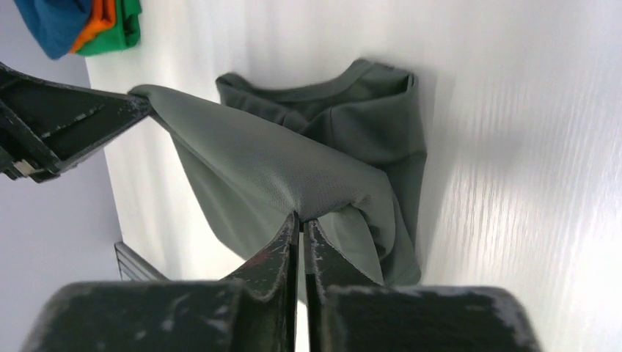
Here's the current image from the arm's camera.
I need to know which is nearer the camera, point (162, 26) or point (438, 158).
Point (438, 158)
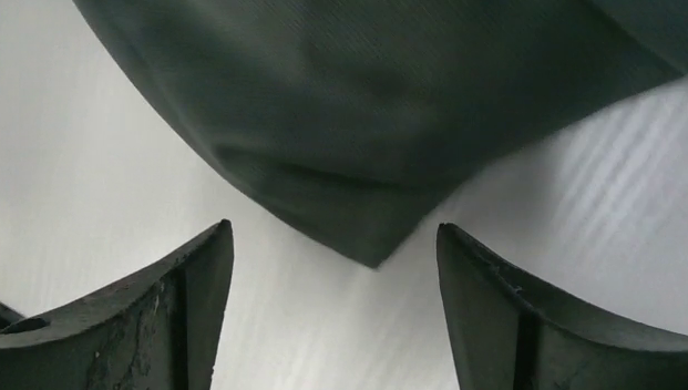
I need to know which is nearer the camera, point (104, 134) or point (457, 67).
Point (457, 67)
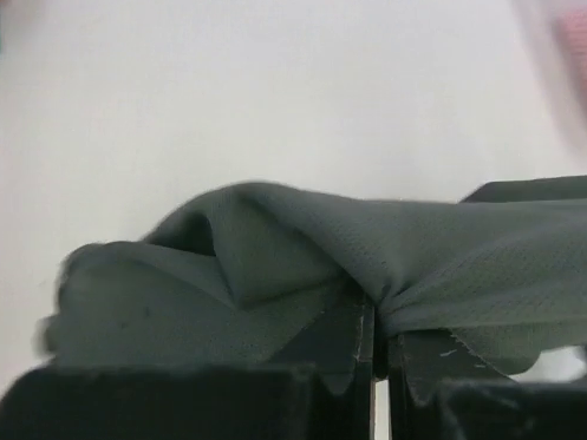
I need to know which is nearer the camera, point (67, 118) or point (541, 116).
Point (67, 118)
